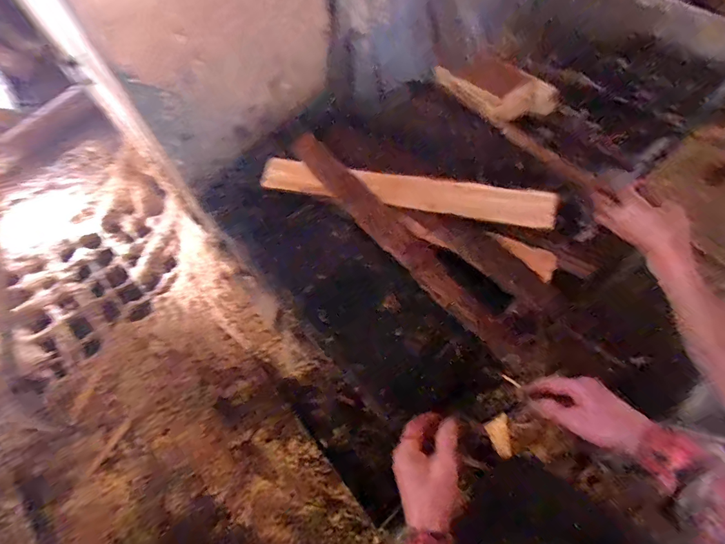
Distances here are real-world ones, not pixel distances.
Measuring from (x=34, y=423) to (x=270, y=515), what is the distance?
2.811 feet

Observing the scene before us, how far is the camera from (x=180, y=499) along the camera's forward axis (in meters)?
1.263

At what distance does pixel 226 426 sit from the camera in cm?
135.4

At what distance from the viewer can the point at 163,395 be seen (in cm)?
141.2

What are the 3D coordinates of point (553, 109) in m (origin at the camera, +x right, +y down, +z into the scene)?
(0.376, -0.320, 0.749)

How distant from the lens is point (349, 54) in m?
0.725

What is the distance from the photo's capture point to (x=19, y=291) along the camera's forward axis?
1.553m

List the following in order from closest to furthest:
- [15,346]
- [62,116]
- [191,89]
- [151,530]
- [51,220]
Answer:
[191,89] < [151,530] < [15,346] < [51,220] < [62,116]

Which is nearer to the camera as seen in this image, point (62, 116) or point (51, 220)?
point (51, 220)

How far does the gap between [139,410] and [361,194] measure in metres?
1.260

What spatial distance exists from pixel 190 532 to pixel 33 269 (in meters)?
1.281

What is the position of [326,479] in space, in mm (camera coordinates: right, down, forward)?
(-119, 678, 1242)

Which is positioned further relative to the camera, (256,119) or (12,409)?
(12,409)

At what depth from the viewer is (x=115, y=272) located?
166.8cm

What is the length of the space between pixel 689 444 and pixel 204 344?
1396 mm

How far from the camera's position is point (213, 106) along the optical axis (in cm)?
63.1

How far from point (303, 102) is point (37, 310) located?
5.045 feet

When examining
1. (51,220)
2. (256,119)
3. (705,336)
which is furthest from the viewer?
(51,220)

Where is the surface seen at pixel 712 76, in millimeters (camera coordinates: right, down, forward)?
(764, -427, 832)

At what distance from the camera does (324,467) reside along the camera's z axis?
1.251 m

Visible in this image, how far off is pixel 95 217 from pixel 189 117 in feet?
5.094

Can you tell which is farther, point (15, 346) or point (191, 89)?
point (15, 346)

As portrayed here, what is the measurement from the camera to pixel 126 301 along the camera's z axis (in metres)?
1.617
